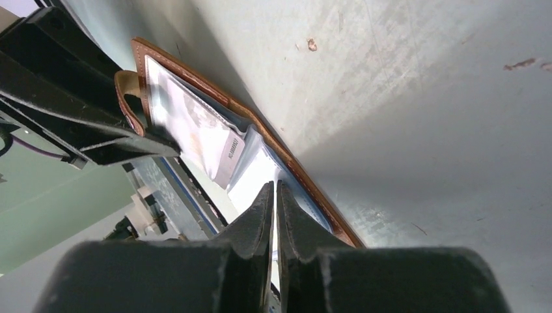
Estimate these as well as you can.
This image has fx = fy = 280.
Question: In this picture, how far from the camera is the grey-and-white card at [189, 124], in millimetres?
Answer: It's 170 mm away.

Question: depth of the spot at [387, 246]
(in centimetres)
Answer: About 11.7 cm from the camera.

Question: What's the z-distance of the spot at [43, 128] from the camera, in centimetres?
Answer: About 19.4 cm.

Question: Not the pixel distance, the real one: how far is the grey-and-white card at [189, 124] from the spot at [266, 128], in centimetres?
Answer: 5.7 cm or so.

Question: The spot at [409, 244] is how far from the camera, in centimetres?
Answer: I'd estimate 10.7 cm.

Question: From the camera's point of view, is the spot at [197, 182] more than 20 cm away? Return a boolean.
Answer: True

